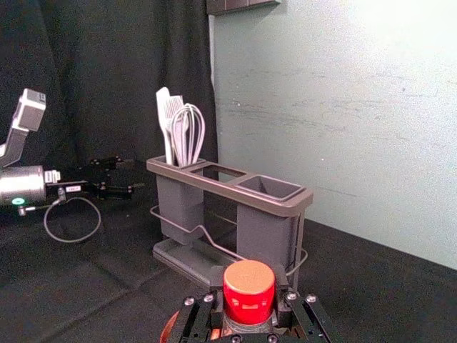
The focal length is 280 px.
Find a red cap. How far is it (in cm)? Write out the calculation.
Position in the image: (250, 291)
Edges: (223, 292), (275, 292)
Size in the image = 275 - 223 = 52 px
Actual size ≈ 2.6 cm
Distance = focal length · actual size / size in the image = 280 · 2.6 / 52 = 14.0 cm
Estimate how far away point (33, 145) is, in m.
0.781
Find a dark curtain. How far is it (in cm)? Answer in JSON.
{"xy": [121, 93], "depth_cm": 90.4}
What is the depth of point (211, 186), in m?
0.327
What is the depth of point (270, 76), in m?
0.879
